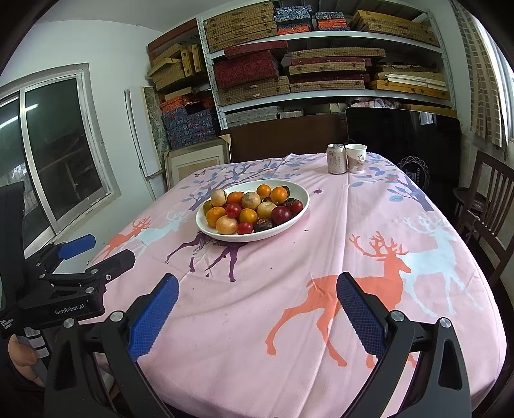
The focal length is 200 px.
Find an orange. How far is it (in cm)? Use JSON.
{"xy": [217, 212], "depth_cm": 41.6}
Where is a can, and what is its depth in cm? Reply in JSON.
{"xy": [336, 153], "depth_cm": 55.5}
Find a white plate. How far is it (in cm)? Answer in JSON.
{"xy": [298, 193], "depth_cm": 46.3}
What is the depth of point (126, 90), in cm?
111.0
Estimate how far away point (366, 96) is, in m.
1.057
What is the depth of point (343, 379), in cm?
13.2
